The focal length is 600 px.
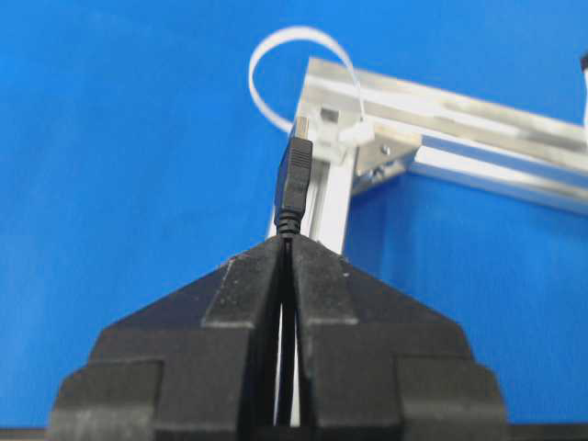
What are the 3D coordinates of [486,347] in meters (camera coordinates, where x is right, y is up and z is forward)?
(0.081, -0.049, 0.245)

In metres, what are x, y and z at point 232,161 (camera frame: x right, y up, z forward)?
(-0.026, 0.031, 0.276)

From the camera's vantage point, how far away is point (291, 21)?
1.109ft

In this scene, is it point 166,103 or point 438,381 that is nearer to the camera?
point 438,381

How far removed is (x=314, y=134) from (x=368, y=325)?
0.561 ft

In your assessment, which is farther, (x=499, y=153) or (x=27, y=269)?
(x=499, y=153)

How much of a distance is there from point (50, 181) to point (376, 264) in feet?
0.471

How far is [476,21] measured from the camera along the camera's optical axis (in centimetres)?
36.8

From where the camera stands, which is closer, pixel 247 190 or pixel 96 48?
pixel 247 190

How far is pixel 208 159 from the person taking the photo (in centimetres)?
27.4

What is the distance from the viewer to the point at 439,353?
83mm

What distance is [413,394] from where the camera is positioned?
0.075m

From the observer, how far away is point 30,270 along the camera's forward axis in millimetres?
230

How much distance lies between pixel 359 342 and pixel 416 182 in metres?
0.214

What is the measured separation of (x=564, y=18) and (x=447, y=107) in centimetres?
16.9

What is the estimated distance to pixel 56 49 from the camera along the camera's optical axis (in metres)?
0.296

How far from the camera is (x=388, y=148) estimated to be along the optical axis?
0.265 meters

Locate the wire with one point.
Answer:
(294,184)
